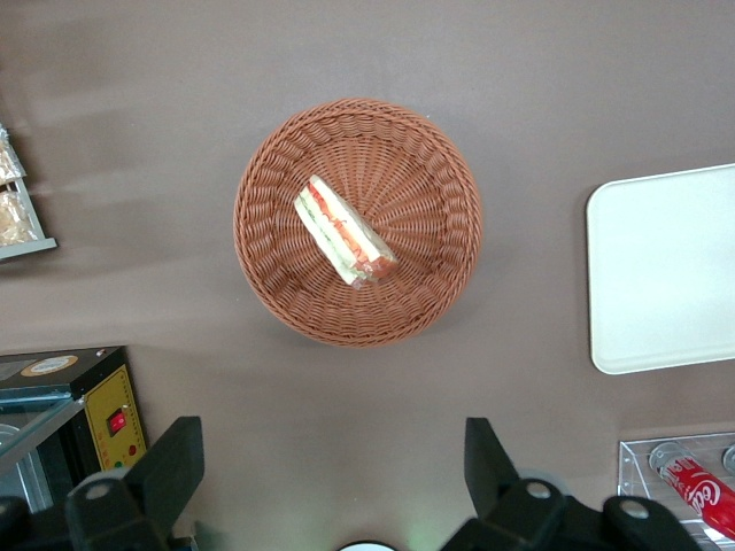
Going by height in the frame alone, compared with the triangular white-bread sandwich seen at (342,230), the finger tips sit lower.
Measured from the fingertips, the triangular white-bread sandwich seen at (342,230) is 336 mm away.
